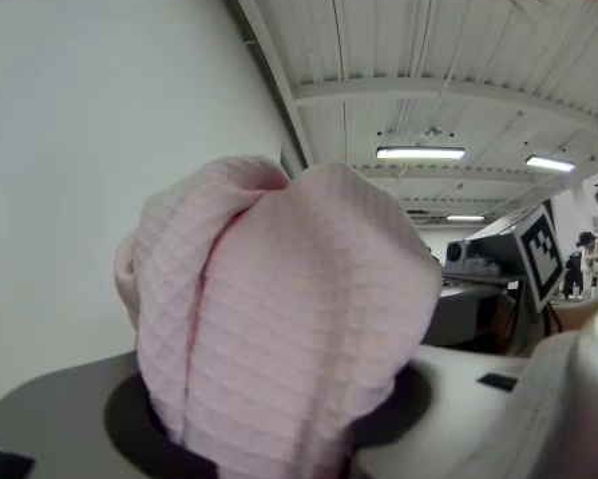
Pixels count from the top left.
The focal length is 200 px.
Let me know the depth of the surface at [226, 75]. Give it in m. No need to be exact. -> I'd estimate 1.03 meters.
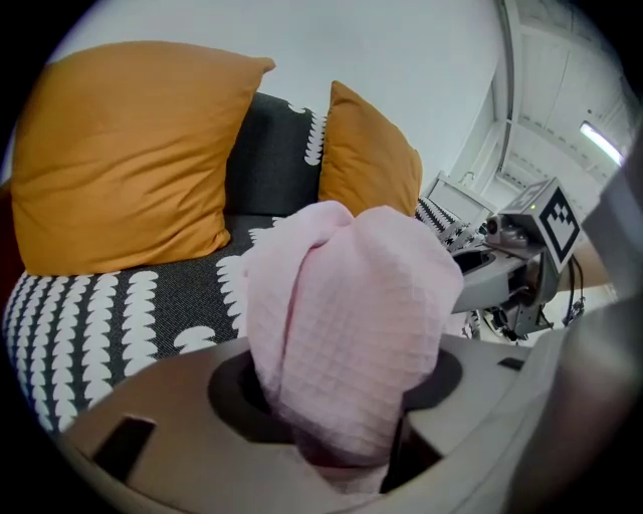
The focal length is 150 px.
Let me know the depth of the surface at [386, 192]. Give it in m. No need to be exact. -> I'd estimate 0.34 meters.
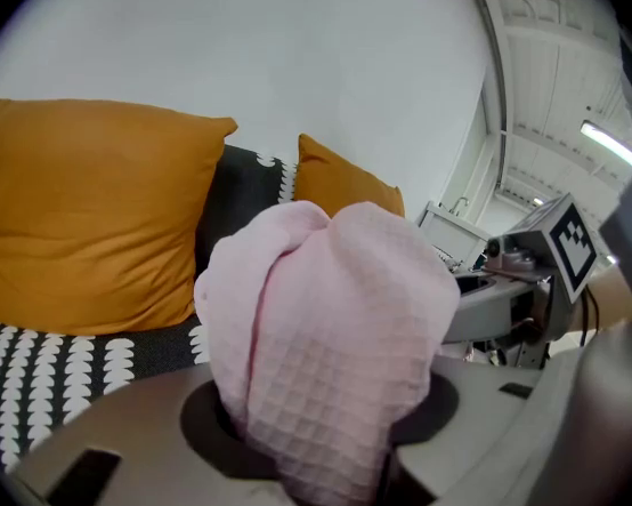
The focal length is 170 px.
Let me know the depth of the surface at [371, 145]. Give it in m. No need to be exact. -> I'd estimate 0.55 meters.
